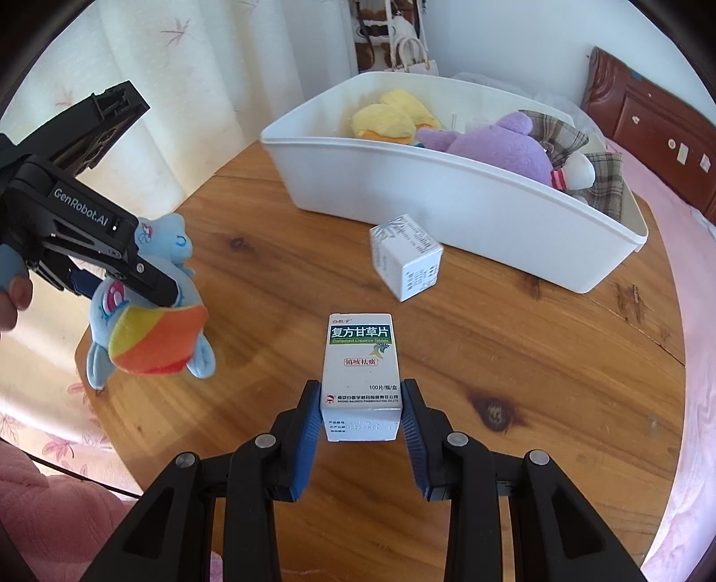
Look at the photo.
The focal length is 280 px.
The distance between the lens and the surface at (421, 549) is 11.6 cm.
The z-distance from the camera to the surface at (185, 423) is 16.5 cm.
The camera's distance to the surface at (213, 245) comes out to 24.7 cm.
Of the surface at (233, 335) and the surface at (251, 433), the lower depth value goes to the surface at (251, 433).
The distance from the camera to the surface at (231, 189) is 29.2 cm.
Measured from the camera, the surface at (251, 468) is 6.2 cm away.
